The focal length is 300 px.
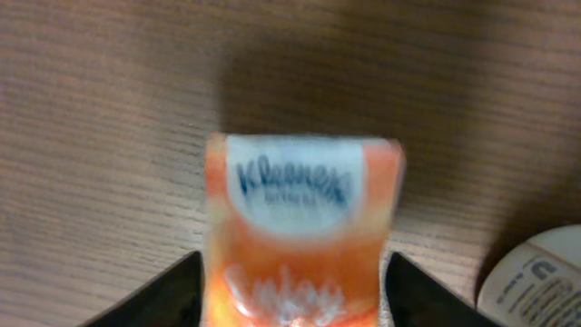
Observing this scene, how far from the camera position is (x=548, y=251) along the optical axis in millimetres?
96

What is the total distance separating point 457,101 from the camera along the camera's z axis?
0.096 m

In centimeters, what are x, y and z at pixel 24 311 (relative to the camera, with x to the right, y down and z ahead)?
(-11.6, 6.4, 12.7)

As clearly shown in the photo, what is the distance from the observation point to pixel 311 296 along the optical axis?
0.071 meters

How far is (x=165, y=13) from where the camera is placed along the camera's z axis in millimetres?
94

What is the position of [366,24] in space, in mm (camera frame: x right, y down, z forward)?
(23, -43, 91)

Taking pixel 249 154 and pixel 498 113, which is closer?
pixel 249 154

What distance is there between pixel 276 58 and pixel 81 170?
0.273 feet

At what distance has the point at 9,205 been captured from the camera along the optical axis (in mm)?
114

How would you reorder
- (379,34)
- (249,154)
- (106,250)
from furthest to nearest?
(106,250) > (379,34) > (249,154)

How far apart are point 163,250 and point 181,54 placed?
7.4 centimetres

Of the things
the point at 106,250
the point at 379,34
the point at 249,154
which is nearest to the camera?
the point at 249,154

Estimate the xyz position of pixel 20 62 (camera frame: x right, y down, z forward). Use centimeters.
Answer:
(-9.3, -3.5, 10.0)

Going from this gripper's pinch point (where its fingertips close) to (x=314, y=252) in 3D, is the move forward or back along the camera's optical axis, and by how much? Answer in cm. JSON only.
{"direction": "back", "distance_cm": 2.5}

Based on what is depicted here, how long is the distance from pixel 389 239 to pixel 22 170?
0.463 ft

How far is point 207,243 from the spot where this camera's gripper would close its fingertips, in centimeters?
3.7

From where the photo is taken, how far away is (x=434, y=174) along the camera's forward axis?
10.3cm

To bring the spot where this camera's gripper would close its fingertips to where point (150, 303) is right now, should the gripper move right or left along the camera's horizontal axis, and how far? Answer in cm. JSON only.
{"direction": "left", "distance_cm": 3.0}

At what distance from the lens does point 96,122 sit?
10.4 centimetres

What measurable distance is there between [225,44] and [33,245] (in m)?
0.113

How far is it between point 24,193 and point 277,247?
0.356ft

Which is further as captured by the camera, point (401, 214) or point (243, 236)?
point (401, 214)

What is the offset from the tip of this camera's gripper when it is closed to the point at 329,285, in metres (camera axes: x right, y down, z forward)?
(0.010, -0.004, -0.024)

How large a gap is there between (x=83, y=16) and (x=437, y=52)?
0.115 m

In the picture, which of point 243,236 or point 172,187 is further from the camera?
point 172,187

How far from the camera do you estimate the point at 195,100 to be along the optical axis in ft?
0.330

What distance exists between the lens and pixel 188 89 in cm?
10.0
